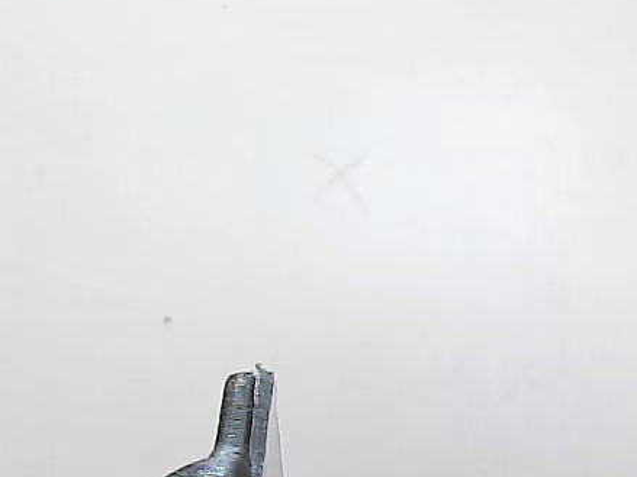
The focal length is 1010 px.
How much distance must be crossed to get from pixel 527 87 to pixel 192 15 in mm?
88

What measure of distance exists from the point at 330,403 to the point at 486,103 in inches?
3.32

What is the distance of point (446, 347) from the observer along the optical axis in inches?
8.72

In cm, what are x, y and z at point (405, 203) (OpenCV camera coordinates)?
(2.0, -0.8, 23.4)

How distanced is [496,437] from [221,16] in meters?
0.13

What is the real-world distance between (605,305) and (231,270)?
0.284ft

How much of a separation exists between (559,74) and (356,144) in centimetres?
5.6

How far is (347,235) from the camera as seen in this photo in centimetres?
23.1

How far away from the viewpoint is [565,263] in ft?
0.75

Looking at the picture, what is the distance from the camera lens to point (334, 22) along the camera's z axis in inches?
9.94

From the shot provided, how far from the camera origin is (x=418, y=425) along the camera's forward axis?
21.5cm

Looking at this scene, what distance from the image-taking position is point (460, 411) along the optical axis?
21.6 centimetres

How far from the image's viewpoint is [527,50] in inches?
9.85

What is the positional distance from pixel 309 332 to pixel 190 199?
0.140 feet

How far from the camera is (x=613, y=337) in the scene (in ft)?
0.73

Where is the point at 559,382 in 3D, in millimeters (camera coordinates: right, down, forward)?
(54, 32, 219)

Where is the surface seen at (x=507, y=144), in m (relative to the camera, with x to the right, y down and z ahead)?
(0.046, -0.023, 0.240)

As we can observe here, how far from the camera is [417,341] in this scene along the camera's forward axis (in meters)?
0.22
